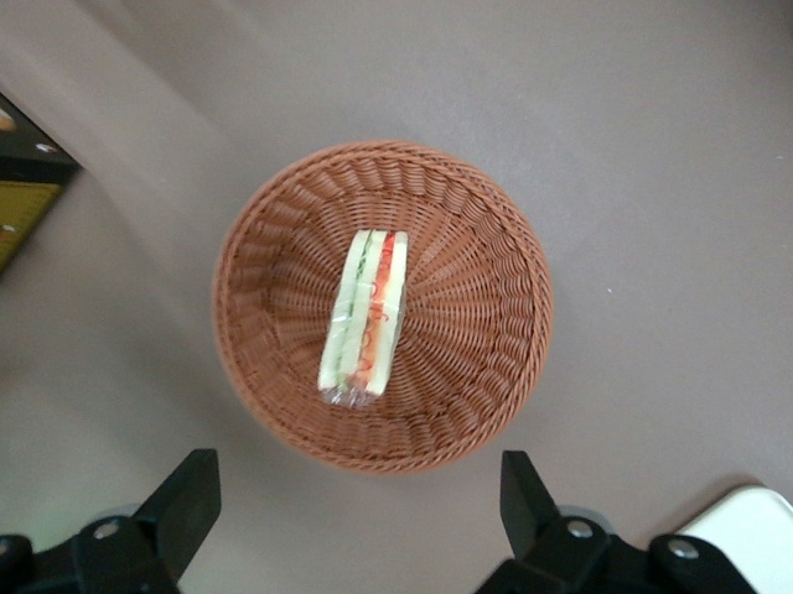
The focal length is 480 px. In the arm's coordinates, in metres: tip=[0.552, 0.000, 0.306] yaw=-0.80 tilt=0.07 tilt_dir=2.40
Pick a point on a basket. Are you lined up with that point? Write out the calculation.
Basket: pixel (475, 339)
Going straight down, the gripper lands at: (400, 323)
Offset right in the picture ≈ 0.065 m
Offset up in the picture ≈ -0.031 m
Picture right, in the arm's axes = (cos(yaw), sin(yaw)) = (cos(-0.80), sin(-0.80)) = (0.697, -0.717)
Picture up, in the arm's axes = (-sin(yaw), cos(yaw)) = (0.717, 0.697)
Move = offset right × picture right + offset up × picture up = 0.065 × (0.697, -0.717) + (-0.031) × (0.717, 0.697) = (0.023, -0.068) m
Goal = tip + move = (0.552, 0.000) + (0.023, -0.068) = (0.575, -0.068) m
Distance to move = √(0.023² + (-0.068)²) = 0.072 m
Lined up (within 0.02 m)? 0.072 ≥ 0.02, so no
